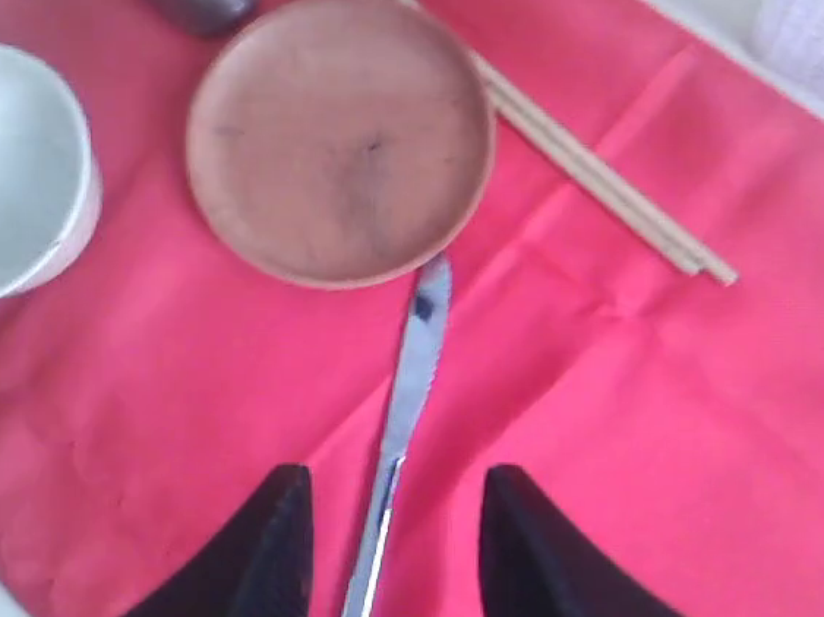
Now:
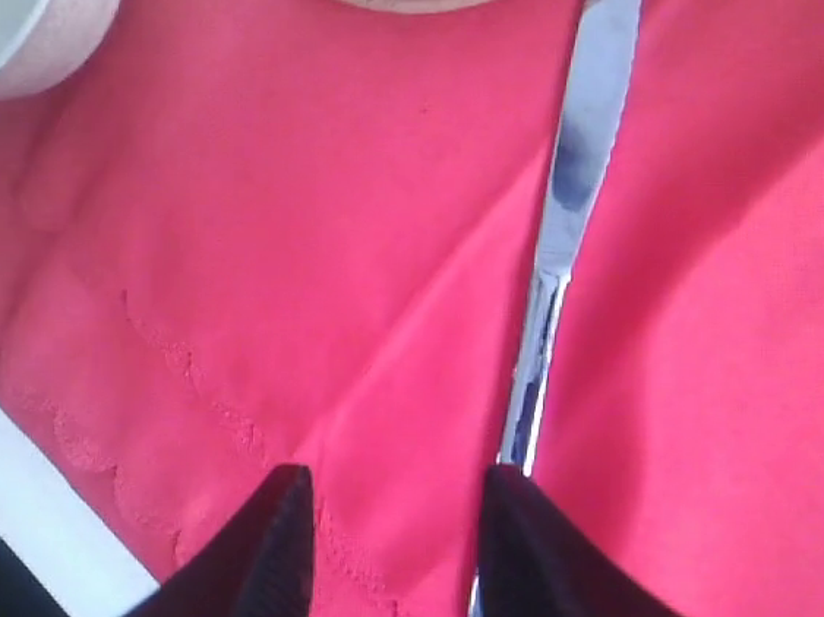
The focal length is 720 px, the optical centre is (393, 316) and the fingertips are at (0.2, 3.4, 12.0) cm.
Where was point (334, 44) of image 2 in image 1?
[251, 294]
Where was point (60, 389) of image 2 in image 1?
[6, 517]
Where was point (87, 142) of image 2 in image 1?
[48, 332]
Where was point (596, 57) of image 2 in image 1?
[422, 327]
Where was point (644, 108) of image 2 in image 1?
[449, 361]
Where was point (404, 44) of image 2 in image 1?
[299, 303]
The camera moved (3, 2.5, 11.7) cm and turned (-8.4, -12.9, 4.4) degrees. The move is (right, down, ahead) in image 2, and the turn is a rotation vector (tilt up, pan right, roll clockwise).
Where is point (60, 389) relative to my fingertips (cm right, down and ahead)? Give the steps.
Same point in image 1: (6, 517)
Lens distortion: small
Without the rotation = (6, 517) rotated by (8.4, 12.9, -4.4) degrees = (214, 415)
Shift in x = 214 - 60 = 154 px
Pixels from centre = 214 - 393 = -179 px
Depth = (focal length × move right - pixels from centre × move ahead) / shift = (720 × 3 - (-179) × 11.7) / 154 = (2160 - (-2094.3)) / 154 = 4254.3 / 154 = 27.6 cm
Right of the camera ≈ -12.6 cm
Down from the camera ≈ 2.8 cm
From the fingertips = (right, down, depth) - fingertips = (-12.6, 2.8, 27.6) - (0.2, 3.4, 12.0) = (-12.8, -0.6, 15.6) cm
Between the fingers? no
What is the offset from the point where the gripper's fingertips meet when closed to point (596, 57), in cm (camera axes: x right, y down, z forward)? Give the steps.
Same point in image 1: (422, 327)
Lens distortion: small
Without the rotation = (422, 327) rotated by (8.4, 12.9, -4.4) degrees = (586, 210)
Shift in y = 210 - 57 = 153 px
Pixels from centre = 210 - 316 = -106 px
Depth = (focal length × move down - pixels from centre × move ahead) / shift = (720 × 2.5 - (-106) × 11.7) / 153 = (1800 - (-1240.2)) / 153 = 3040.2 / 153 = 19.9 cm
Right of the camera = (x - centre x) × depth / focal length = (596 - 393) × 19.9 / 720 = 5.6 cm
Down from the camera = (y - centre y) × depth / focal length = (57 - 316) × 19.9 / 720 = -7.2 cm
From the fingertips = (right, down, depth) - fingertips = (5.6, -7.2, 19.9) - (0.2, 3.4, 12.0) = (5.4, -10.6, 7.9) cm
Between the fingers? no
